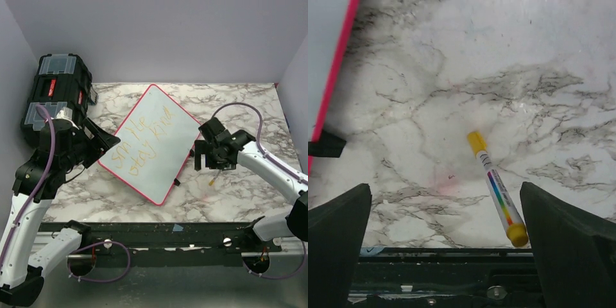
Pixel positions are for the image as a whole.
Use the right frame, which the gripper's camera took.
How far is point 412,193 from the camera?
28.0cm

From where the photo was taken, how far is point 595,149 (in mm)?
257

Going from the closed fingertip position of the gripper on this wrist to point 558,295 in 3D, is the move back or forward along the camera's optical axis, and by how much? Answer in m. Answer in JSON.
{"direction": "back", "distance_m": 0.054}

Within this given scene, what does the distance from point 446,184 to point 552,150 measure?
0.116m

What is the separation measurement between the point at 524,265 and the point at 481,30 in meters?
0.289

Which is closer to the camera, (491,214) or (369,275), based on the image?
(491,214)

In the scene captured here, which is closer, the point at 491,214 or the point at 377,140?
the point at 377,140

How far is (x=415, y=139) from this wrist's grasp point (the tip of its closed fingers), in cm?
11.4

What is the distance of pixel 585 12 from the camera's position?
0.659 feet

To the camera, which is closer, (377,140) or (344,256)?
(344,256)

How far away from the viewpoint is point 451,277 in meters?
0.346

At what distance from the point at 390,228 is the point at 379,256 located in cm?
6.0

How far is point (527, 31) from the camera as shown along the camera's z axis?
0.207 metres

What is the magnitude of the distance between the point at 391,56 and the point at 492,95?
95mm

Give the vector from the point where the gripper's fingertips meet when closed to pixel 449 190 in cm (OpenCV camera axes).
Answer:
(-0.5, 2.0, 13.0)

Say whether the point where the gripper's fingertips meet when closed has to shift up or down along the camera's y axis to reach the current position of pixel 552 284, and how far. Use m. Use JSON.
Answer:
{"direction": "down", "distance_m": 0.032}

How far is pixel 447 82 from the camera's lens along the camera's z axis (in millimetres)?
225

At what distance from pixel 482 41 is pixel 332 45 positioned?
0.117 metres

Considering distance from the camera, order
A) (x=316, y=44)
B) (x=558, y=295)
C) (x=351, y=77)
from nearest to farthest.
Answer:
1. (x=558, y=295)
2. (x=316, y=44)
3. (x=351, y=77)

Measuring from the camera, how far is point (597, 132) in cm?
24.8

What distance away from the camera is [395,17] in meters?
0.202

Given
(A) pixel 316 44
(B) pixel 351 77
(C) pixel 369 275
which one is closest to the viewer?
(A) pixel 316 44

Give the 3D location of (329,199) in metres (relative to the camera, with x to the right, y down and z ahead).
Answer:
(-0.152, 0.053, 0.284)

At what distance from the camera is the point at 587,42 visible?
0.692 ft

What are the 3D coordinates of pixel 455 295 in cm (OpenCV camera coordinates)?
(-1.0, 20.5, 36.1)

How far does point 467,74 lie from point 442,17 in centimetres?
4.9

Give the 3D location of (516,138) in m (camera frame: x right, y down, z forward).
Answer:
(0.054, -0.015, 0.251)
